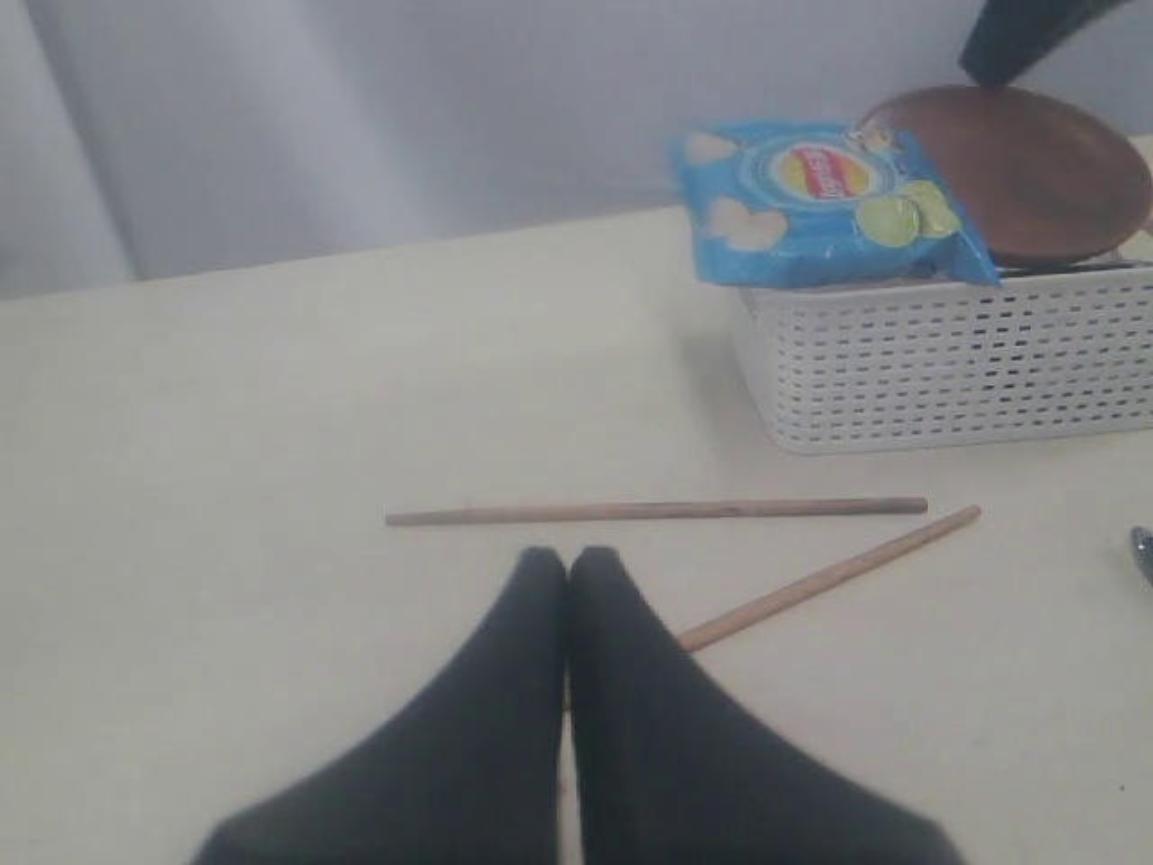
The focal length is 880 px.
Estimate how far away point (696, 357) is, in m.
0.507
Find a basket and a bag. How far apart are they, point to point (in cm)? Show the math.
Basket: pixel (937, 361), depth ≈ 39.8 cm
Bag: pixel (820, 200), depth ≈ 39.0 cm
Offset across the image ≈ 8.9 cm
Depth offset = 39.8 - 39.0 = 0.8 cm
Straight-line distance = √(offset across the image² + depth offset²) = √(8.9² + 0.8²) = 8.9 cm
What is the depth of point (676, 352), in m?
0.512
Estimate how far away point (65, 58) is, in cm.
60.0
